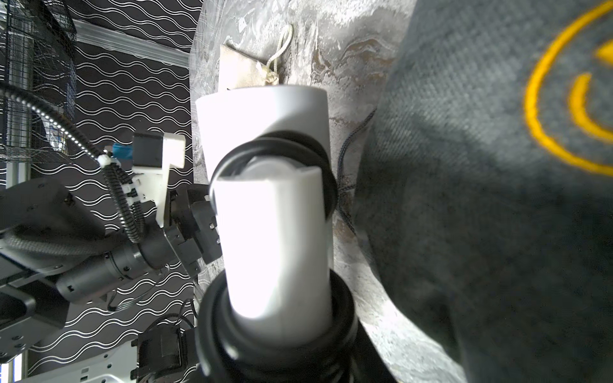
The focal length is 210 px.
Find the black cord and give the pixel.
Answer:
[328,185]

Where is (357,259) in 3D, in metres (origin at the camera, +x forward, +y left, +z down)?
(0.161, -0.046, 0.051)

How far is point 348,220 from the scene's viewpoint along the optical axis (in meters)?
0.167

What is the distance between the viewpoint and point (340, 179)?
0.172 metres

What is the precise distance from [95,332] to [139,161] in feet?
2.126

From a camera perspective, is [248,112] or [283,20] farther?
[283,20]

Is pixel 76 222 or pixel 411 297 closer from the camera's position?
pixel 411 297

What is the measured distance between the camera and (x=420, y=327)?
0.077m

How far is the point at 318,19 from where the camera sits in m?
0.190

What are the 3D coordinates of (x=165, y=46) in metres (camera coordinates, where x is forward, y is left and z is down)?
(0.729, 0.446, -0.450)

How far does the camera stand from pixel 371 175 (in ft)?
0.298

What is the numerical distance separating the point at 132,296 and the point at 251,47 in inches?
27.86

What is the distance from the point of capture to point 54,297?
0.215m

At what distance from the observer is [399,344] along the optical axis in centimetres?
13.5

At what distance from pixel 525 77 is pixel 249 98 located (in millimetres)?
69

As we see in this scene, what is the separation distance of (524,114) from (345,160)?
120mm

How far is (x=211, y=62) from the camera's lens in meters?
0.489
